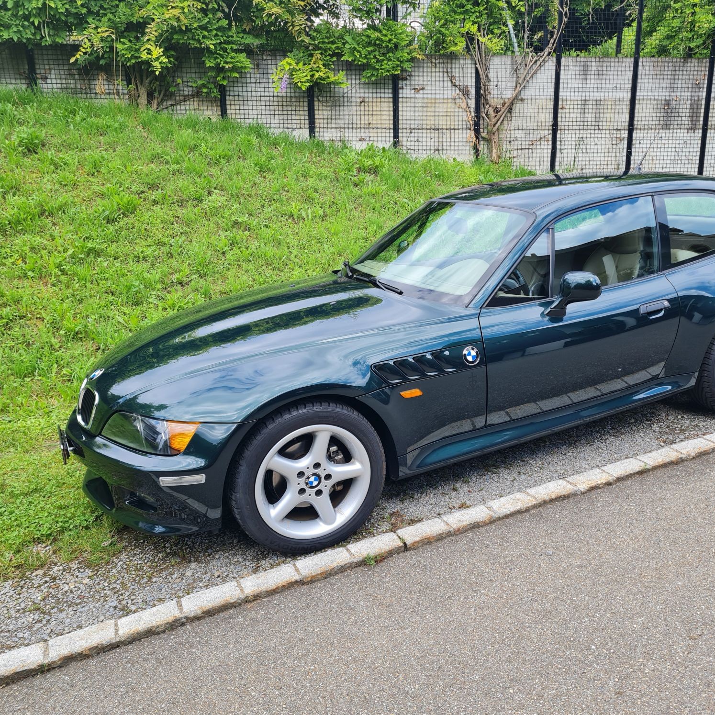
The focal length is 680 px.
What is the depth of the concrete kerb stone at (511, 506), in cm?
342.8
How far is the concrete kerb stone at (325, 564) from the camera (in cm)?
300.0
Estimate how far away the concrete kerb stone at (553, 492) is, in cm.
353.9
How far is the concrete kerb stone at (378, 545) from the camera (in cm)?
310.4
